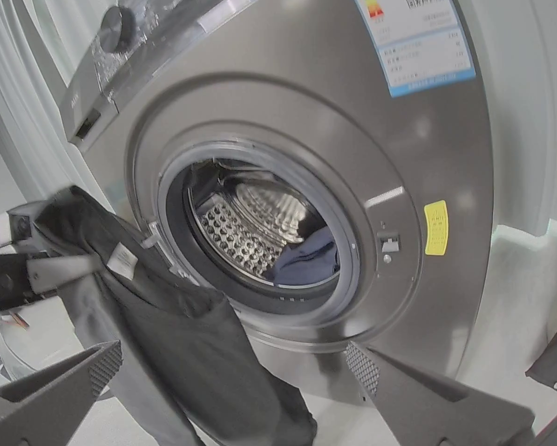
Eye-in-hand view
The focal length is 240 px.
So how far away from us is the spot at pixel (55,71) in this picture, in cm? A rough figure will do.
~90 cm.

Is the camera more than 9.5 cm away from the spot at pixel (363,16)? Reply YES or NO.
YES.

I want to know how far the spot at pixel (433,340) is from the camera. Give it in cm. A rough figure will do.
~28 cm.

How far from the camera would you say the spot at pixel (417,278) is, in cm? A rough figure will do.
~25 cm.

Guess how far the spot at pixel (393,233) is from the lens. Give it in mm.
~236 mm.

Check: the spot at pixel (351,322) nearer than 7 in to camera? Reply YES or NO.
NO.

